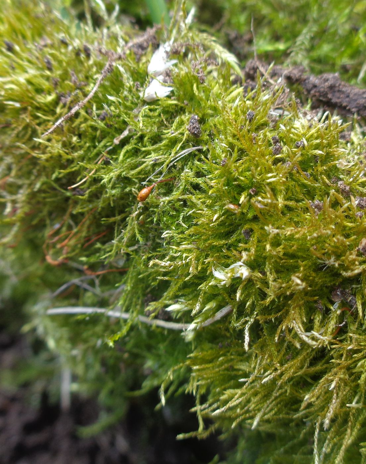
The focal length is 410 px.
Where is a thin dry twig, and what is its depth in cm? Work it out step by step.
Pixel: (139, 317)
Endpoints: (46, 311), (229, 311)
Span in pixels = 229 − 46 = 183 px
Physical span ≈ 3.0 cm
Depth = focal length × physical span ÷ span in pixels = 410 × 3.0 ÷ 183 = 6.7 cm
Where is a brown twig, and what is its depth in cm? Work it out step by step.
Pixel: (106, 72)
Endpoints: (44, 136), (157, 26)
Span in pixels = √((157 − 44)² + (136 − 26)²) = 158 px
Physical span ≈ 2.4 cm
Depth = focal length × physical span ÷ span in pixels = 410 × 2.4 ÷ 158 = 6.2 cm
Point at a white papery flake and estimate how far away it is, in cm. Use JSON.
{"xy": [231, 273], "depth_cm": 5.2}
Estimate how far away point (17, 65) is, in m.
0.068
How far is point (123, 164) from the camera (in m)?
0.060
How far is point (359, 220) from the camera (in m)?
0.051
